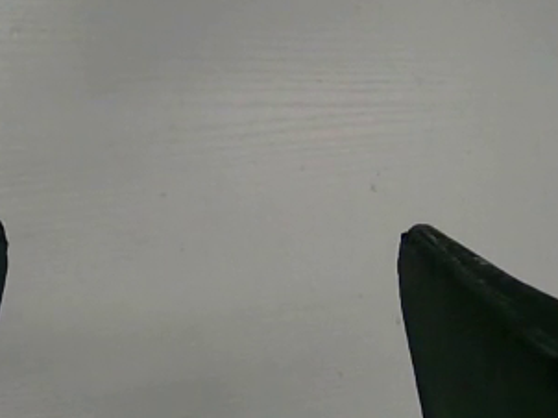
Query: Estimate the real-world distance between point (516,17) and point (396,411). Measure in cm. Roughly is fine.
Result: 21
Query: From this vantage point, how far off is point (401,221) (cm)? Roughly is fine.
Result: 37
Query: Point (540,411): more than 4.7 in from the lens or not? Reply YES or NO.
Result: NO
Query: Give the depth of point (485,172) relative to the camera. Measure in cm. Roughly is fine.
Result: 39
